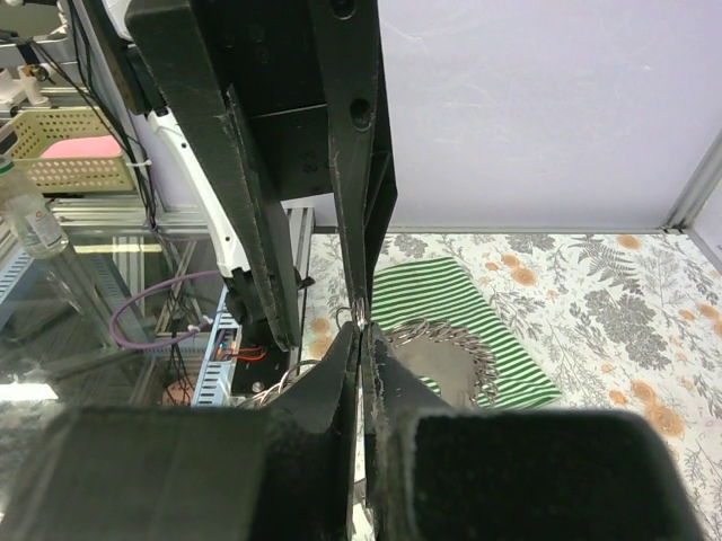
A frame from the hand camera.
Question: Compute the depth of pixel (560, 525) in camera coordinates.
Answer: 29 millimeters

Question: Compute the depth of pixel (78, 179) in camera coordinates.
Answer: 867 millimeters

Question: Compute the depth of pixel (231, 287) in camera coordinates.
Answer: 523 millimeters

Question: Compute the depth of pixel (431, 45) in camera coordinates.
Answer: 651 millimeters

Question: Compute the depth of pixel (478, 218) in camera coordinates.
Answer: 878 millimeters

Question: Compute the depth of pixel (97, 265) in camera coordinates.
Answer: 739 millimeters

